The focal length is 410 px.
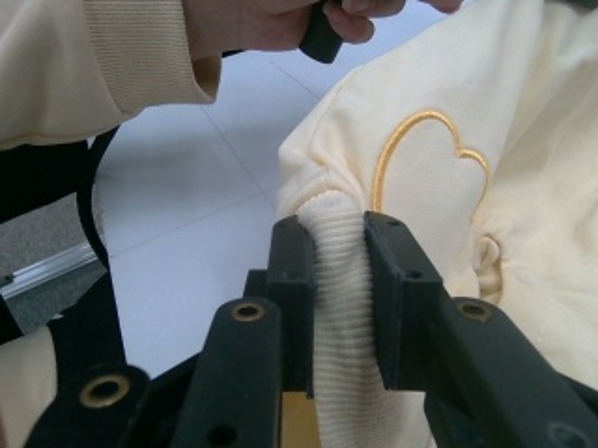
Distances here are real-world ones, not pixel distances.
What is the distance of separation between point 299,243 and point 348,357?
27mm

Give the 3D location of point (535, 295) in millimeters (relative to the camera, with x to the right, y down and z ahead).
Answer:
(107, 32, 182)

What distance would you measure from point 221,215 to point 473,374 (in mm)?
231

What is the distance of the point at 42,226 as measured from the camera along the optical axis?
133.6 centimetres

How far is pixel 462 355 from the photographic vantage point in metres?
0.061

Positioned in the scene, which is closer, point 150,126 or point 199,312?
point 199,312

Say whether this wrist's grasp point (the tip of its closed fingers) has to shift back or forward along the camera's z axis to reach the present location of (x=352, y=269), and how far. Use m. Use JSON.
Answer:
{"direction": "back", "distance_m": 0.019}

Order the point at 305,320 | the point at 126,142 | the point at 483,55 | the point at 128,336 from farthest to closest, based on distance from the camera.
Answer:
the point at 126,142 > the point at 128,336 > the point at 483,55 > the point at 305,320

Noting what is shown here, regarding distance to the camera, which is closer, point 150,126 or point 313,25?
point 313,25

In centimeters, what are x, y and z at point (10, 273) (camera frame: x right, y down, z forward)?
(-86.3, 14.8, 120.3)

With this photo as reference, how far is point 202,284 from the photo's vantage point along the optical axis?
0.234m

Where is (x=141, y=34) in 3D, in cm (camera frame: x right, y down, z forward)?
(-8.0, -9.7, 20.5)

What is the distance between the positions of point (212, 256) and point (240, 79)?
240 mm

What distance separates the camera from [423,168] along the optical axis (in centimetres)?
16.2

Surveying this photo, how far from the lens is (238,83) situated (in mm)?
412

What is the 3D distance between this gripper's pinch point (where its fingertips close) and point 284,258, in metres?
0.029

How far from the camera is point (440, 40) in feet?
0.615

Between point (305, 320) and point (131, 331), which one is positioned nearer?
point (305, 320)

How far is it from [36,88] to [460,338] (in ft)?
0.823

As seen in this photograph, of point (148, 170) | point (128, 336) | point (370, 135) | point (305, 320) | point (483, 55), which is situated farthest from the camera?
point (148, 170)

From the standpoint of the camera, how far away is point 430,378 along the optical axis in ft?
0.250

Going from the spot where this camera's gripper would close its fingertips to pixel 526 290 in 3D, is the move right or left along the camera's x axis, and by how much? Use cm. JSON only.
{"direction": "right", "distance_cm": 9.5}

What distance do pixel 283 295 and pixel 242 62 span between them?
1.384 feet

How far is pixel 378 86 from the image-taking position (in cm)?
17.1

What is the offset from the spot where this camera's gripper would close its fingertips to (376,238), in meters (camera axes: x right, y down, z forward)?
(0.009, -0.003, -0.020)

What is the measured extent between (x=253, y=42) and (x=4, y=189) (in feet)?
3.990

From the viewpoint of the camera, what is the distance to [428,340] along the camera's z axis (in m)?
0.075
